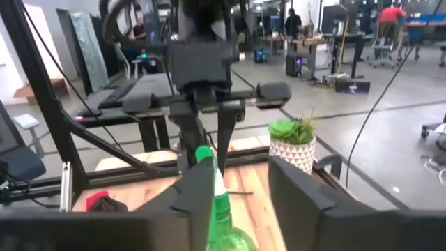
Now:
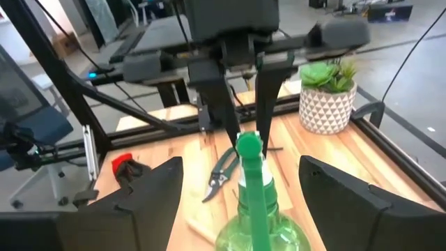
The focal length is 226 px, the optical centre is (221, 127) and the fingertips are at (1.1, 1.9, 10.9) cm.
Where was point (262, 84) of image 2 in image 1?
[221, 119]
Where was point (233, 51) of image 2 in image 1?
[200, 96]
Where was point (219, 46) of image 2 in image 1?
[192, 93]
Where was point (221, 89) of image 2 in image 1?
[192, 122]
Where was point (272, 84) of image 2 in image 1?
[228, 120]
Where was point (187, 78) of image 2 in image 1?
[168, 113]
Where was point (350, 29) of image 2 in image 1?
[278, 87]
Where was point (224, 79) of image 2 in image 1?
[196, 117]
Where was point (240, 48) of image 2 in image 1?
[206, 94]
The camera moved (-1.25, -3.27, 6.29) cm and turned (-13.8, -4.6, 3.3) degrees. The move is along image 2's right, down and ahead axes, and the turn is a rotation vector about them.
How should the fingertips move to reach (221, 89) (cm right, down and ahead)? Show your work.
Match in image 1: (192, 122)
Lens distortion: small
Corrected for the turn = (192, 122) rotated by (13.8, 4.6, -3.3) degrees = (208, 68)
Shift in y = 68 - 89 = -21 px
Pixels from centre = 68 - 127 = -59 px
Depth = (focal length × move down - pixels from centre × move ahead) / shift = (226 × (-3.27) - (-59) × 6.29) / (-21) = (-739.02 - (-371.11)) / (-21) = -367.91 / (-21) = 17.5 cm
Right of the camera = (x - centre x) × depth / focal length = (221 - 221) × 17.5 / 226 = 0.0 cm
Down from the camera = (y - centre y) × depth / focal length = (89 - 127) × 17.5 / 226 = -2.9 cm
From the fingertips = (right, down, depth) - fingertips = (0.0, -2.9, 17.5) - (1.1, 1.9, 10.9) = (-1.1, -4.8, 6.6) cm
Would closing now pinch that exact spot? no
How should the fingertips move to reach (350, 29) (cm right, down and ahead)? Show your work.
Match in image 1: (278, 87)
Lens distortion: small
Corrected for the turn = (278, 87) rotated by (13.8, 4.6, -3.3) degrees = (299, 21)
Shift in x = 299 - 350 = -51 px
Pixels from centre = 299 - 221 = 78 px
Depth = (focal length × move right - pixels from centre × move ahead) / shift = (226 × (-1.25) - 78 × 6.29) / (-51) = (-282.5 - 490.62) / (-51) = -773.12 / (-51) = 15.2 cm
Right of the camera = (x - centre x) × depth / focal length = (350 - 221) × 15.2 / 226 = 8.7 cm
Down from the camera = (y - centre y) × depth / focal length = (29 - 127) × 15.2 / 226 = -6.6 cm
From the fingertips = (right, down, depth) - fingertips = (8.7, -6.6, 15.2) - (1.1, 1.9, 10.9) = (7.6, -8.5, 4.3) cm
Would closing now pinch that exact spot? no
